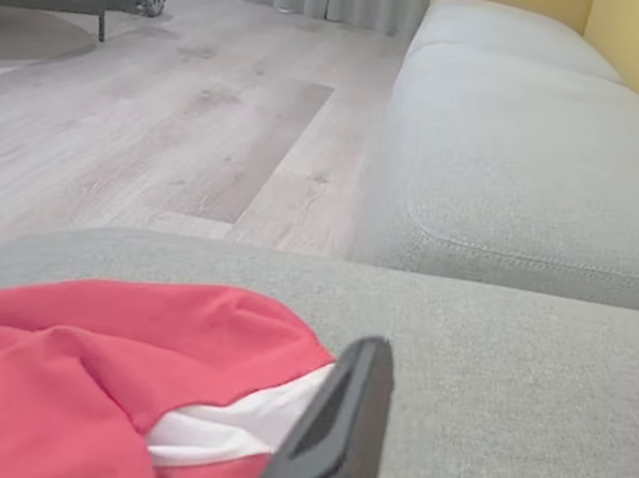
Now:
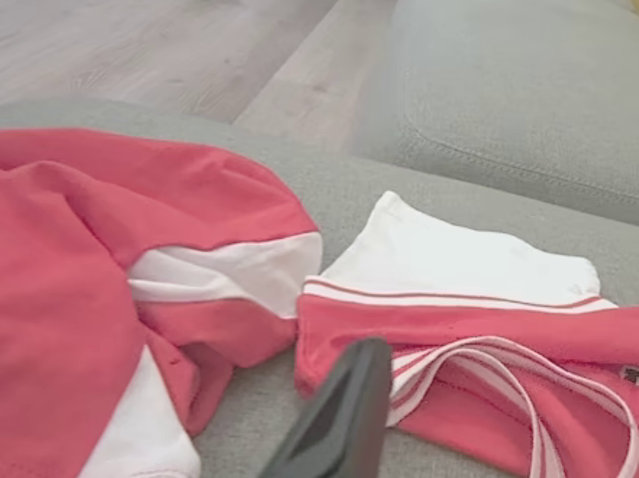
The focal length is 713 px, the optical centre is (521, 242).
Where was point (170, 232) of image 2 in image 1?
[187, 389]
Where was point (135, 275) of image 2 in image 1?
[154, 441]
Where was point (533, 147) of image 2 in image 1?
[538, 237]
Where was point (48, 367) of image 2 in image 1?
out of view
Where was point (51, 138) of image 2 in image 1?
[63, 292]
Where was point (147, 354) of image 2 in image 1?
out of view
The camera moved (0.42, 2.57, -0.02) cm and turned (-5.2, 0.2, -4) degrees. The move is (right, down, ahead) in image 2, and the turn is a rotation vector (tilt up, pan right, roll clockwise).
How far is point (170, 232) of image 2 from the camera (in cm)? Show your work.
Same point in image 1: (187, 389)
Lens distortion: small
Without the rotation = (187, 389) rotated by (5.2, -0.2, 4) degrees = (181, 300)
Parallax in y = 300 − 232 = 68 px
Pixels from centre = 300 − 242 = 58 px
Depth = (focal length × move down − pixels from centre × move ahead) / parallax = (713 × 2.57 − 58 × (-0.02)) / 68 = (1832.41 − (-1.16)) / 68 = 1833.57 / 68 = 27.0 cm
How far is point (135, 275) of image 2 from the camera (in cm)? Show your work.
Same point in image 1: (154, 441)
Lens distortion: small
Without the rotation = (154, 441) rotated by (5.2, -0.2, 4) degrees = (147, 348)
Parallax in y = 348 − 275 = 73 px
Pixels from centre = 348 − 242 = 106 px
Depth = (focal length × move down − pixels from centre × move ahead) / parallax = (713 × 2.57 − 106 × (-0.02)) / 73 = (1832.41 − (-2.12)) / 73 = 1834.53 / 73 = 25.1 cm
